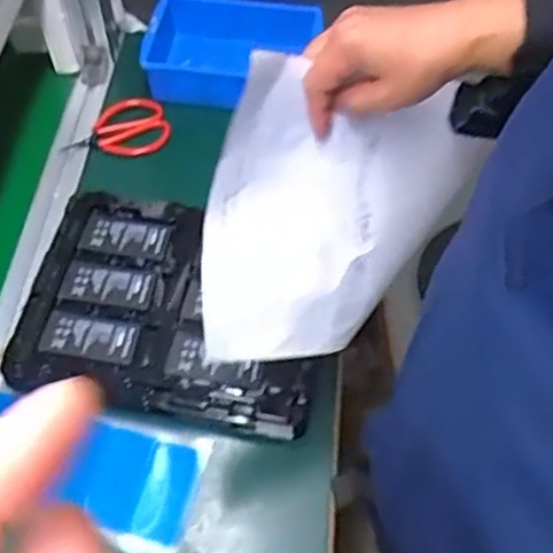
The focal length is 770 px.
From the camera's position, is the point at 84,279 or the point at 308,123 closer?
the point at 308,123

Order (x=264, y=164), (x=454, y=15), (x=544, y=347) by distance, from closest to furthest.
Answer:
(x=544, y=347) → (x=454, y=15) → (x=264, y=164)

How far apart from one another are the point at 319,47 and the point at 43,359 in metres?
0.381

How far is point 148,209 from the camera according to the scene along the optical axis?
78.9cm

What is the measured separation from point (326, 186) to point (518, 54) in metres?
0.161

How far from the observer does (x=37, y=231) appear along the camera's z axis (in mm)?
831

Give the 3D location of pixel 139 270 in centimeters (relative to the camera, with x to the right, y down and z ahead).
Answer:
(-13.5, -0.6, 75.5)

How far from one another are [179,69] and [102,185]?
0.160 metres

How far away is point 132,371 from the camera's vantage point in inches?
27.09

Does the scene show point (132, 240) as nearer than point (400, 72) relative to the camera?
No

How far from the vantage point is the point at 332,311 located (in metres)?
0.587

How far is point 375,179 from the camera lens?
1.938ft

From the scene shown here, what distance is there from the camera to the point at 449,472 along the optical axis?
0.343m

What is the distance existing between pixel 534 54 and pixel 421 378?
0.229 m

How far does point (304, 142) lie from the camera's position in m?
0.568

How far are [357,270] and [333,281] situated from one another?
0.083ft

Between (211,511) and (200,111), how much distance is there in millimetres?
470

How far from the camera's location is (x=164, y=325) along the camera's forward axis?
72.2 centimetres

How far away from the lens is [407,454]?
1.303 ft

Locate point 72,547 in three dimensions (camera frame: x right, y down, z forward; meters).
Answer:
(-0.031, 0.042, 0.119)

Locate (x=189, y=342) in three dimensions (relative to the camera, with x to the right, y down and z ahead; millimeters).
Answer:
(-79, 60, 706)

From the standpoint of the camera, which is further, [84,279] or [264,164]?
[84,279]

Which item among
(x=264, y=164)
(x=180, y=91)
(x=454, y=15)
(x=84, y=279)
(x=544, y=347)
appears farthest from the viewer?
(x=180, y=91)
